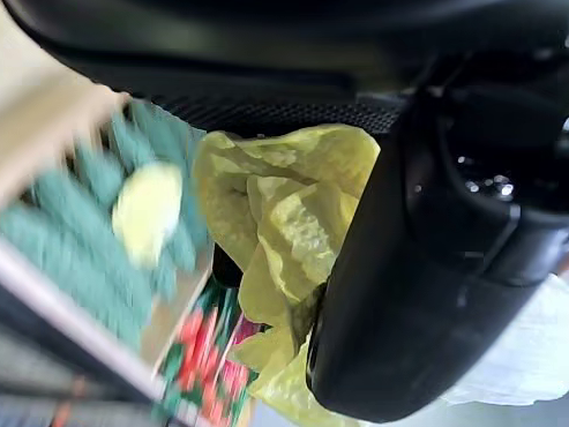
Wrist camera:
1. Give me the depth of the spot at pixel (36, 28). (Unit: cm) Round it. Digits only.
5
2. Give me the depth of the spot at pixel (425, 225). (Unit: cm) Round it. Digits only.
5
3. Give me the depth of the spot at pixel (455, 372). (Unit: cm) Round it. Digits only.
7
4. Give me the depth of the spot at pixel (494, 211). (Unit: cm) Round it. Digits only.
5
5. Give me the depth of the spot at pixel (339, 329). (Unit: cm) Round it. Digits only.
7
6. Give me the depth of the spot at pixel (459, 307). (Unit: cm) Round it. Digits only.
6
